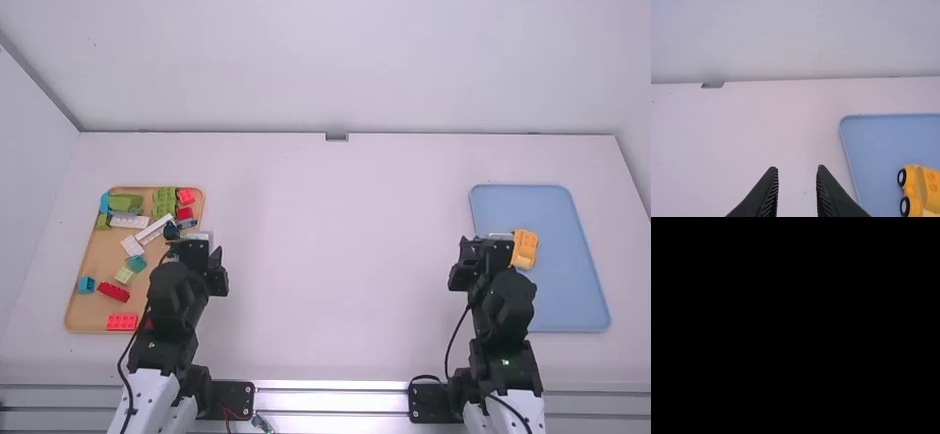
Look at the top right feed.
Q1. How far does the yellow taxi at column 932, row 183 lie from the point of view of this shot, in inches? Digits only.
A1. 10.1

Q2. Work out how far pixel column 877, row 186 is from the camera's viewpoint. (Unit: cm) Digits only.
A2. 30.5

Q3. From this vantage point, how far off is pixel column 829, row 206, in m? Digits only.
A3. 0.064

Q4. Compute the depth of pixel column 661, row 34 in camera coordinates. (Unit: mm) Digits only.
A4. 469

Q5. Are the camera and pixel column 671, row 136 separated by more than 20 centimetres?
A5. yes

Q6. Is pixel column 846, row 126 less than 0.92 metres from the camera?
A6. yes

